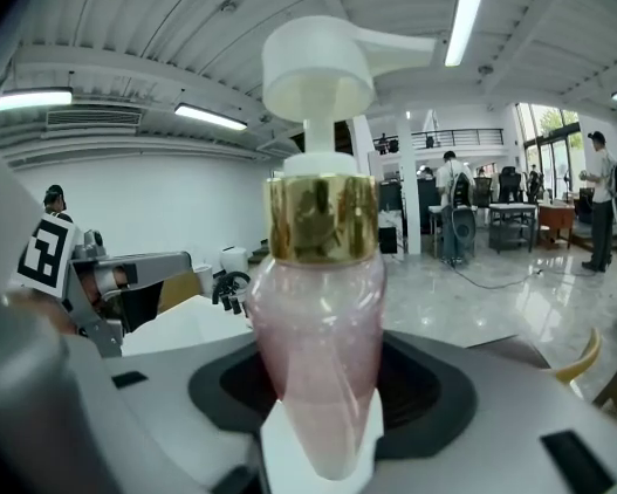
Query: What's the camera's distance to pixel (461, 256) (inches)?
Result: 78.8 inches
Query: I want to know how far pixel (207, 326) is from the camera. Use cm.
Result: 92.2 centimetres
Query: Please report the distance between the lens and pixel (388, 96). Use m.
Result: 2.128 metres
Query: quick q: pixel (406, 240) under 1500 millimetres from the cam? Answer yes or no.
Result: No
